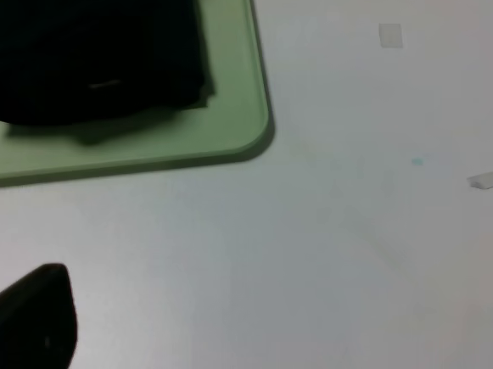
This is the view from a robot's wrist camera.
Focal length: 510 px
From the fingertips, the distance to the dark cloth at (95, 41) comes to 292 mm.
